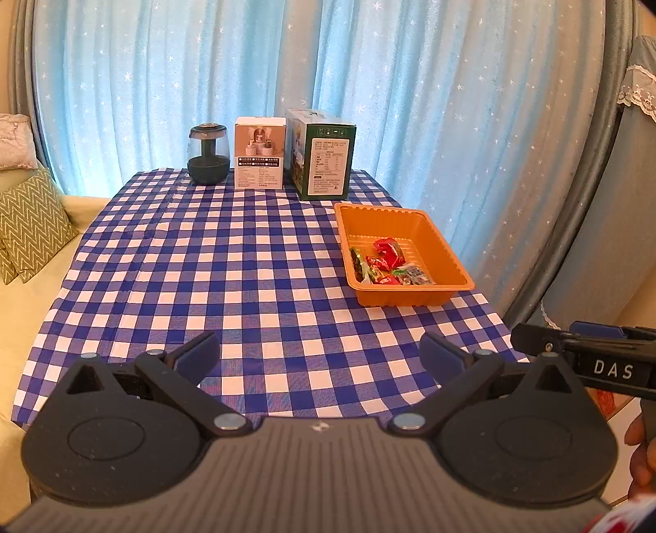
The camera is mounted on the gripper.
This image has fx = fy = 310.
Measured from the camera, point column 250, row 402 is 0.335 m away.
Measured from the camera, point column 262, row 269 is 0.543 m away.
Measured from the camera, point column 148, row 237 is 0.578 m away.
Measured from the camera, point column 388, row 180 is 1.125 m away.
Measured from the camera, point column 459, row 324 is 0.473 m away.
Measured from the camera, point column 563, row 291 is 1.032 m away.
